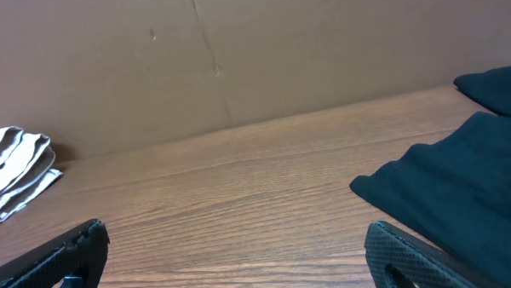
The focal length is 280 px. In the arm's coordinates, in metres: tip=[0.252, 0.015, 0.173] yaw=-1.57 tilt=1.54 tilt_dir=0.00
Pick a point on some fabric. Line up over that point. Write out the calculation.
Fabric: pixel (441, 189)
Spot straight below the gripper: below the picture
Error right in the picture ≈ 0.201 m
Error up in the picture ≈ 0.192 m
Picture right, in the arm's axes = (cos(yaw), sin(yaw)) = (cos(-1.57), sin(-1.57)) = (0.001, -1.000)
Picture up, in the arm's axes = (-sin(yaw), cos(yaw)) = (1.000, 0.001)
Move = error right × picture right + error up × picture up = 0.201 × (0.001, -1.000) + 0.192 × (1.000, 0.001) = (0.192, -0.201) m
Goal = tip + move = (0.252, 0.015) + (0.192, -0.201) = (0.444, -0.186) m
Length of the move = √(0.192² + (-0.201)²) = 0.278 m
Lined up before moving (within 0.02 m)? 0.278 ≥ 0.02, so no
